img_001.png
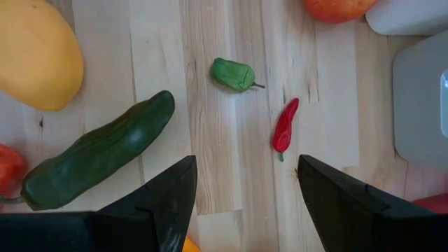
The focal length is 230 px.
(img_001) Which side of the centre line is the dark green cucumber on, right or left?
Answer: left
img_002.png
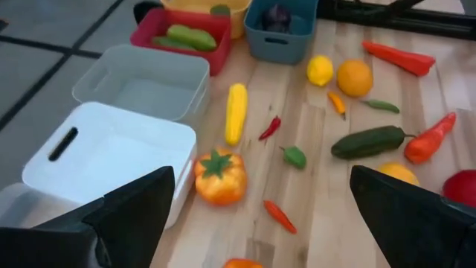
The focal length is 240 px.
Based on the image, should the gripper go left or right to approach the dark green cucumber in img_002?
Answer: right
